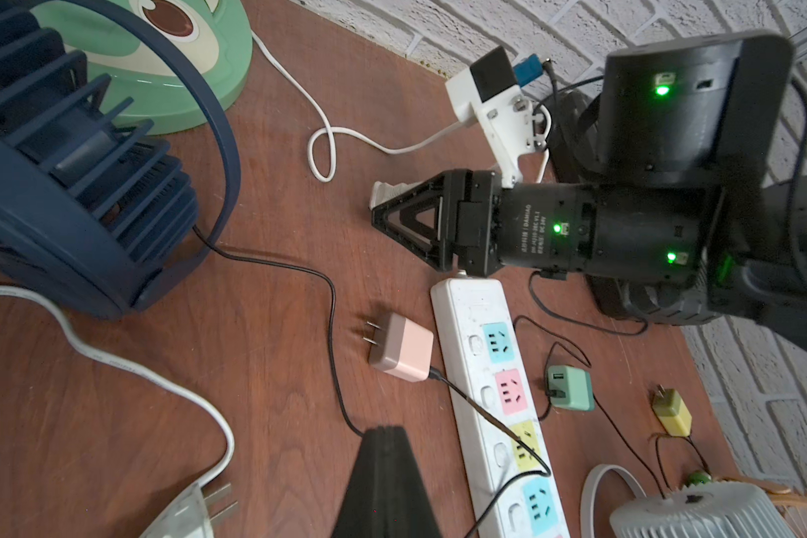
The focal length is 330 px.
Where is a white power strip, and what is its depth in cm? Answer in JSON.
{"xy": [475, 325], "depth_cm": 30.6}
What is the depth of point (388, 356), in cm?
25.3
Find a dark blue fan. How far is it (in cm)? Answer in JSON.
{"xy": [60, 197], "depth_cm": 11.1}
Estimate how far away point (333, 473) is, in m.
0.227
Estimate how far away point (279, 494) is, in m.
0.207
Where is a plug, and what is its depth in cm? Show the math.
Position in the image: (402, 348)
Edge pixels: (373, 335), (430, 359)
Size in pixels = √((430 - 373)² + (359 - 335)²) = 62 px
Actual size ≈ 5.0 cm
Depth = focal length × actual size / size in pixels = 330 × 5.0 / 62 = 26.6 cm
